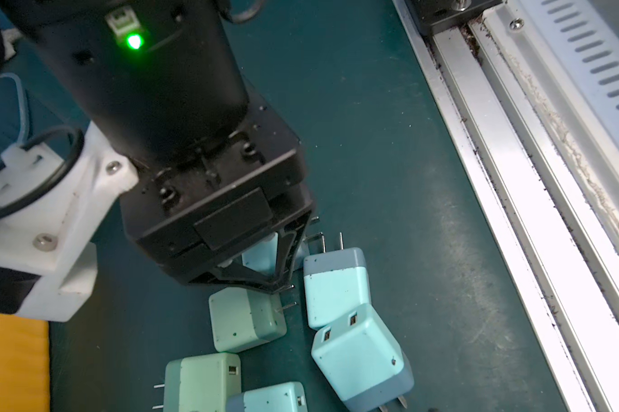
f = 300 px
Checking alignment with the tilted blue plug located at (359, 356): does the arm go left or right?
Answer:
Right.
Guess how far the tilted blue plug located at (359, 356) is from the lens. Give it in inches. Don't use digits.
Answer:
Six inches.
